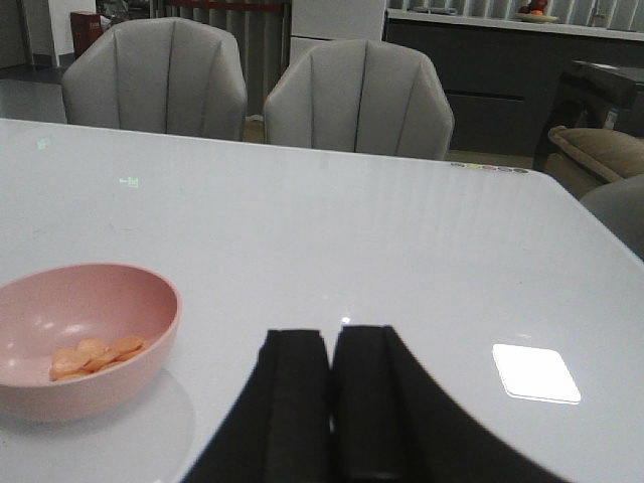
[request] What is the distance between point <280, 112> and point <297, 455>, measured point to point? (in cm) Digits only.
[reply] 122.0
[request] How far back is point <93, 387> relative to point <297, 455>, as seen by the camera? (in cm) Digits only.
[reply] 20.2
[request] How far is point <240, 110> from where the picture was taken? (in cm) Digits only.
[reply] 127.4
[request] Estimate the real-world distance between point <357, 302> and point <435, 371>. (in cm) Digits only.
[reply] 10.6
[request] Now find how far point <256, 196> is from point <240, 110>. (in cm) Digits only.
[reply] 64.7
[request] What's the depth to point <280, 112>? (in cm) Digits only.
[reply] 124.9
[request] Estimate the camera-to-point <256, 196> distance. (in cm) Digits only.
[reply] 69.3
